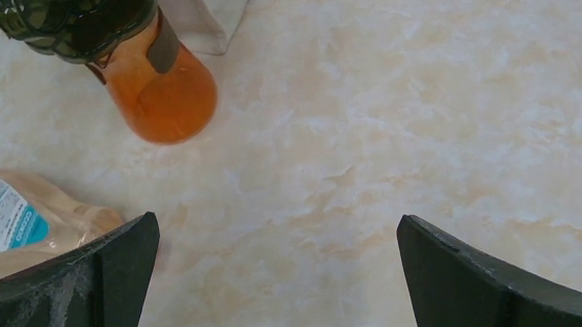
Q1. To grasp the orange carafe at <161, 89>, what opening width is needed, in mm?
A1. roughly 77mm

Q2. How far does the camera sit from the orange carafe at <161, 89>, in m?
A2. Approximately 0.320m.

